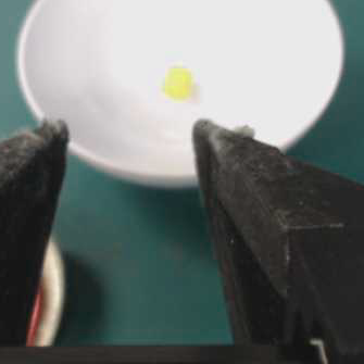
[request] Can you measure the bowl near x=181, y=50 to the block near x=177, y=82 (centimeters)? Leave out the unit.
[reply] 3.1
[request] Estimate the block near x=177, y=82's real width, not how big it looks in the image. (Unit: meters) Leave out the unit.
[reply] 0.017
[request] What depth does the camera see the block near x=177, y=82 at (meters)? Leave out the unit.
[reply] 0.376
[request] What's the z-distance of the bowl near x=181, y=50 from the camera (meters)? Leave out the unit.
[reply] 0.400
